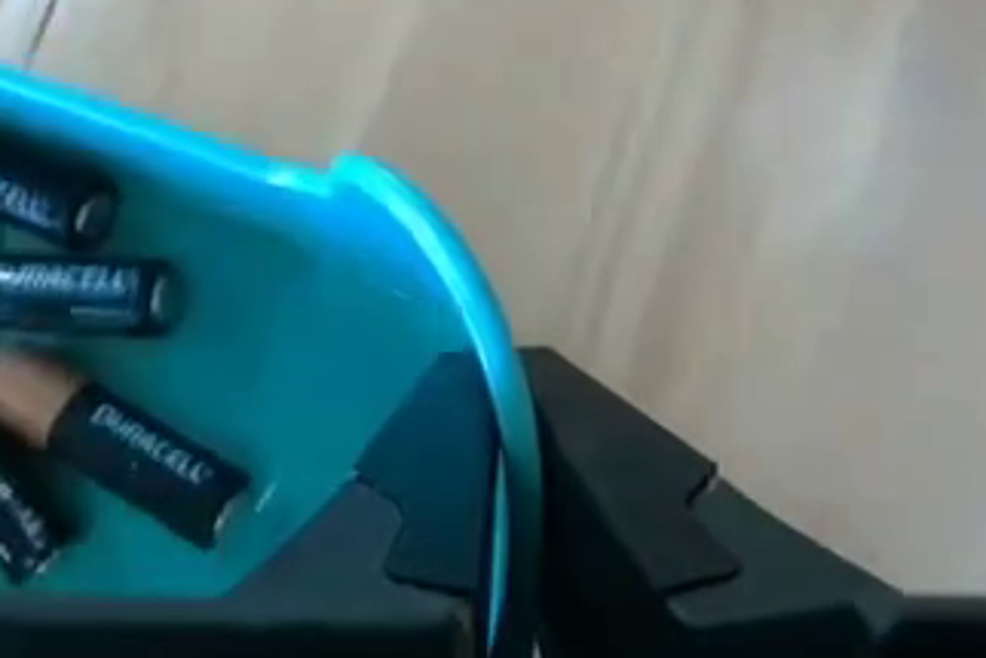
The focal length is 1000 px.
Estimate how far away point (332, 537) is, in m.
0.065
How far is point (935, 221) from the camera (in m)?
0.178
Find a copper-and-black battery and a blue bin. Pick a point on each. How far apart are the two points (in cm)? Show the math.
Copper-and-black battery: pixel (35, 396), depth ≈ 16.6 cm
Blue bin: pixel (341, 295), depth ≈ 15.7 cm
Difference in the image plane ≈ 5.5 cm
Depth difference = 16.6 - 15.7 = 0.9 cm
Total distance = sqrt(difference in the image plane^2 + depth difference^2) = sqrt(5.5^2 + 0.9^2) = 5.6 cm
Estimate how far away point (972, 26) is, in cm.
18.4
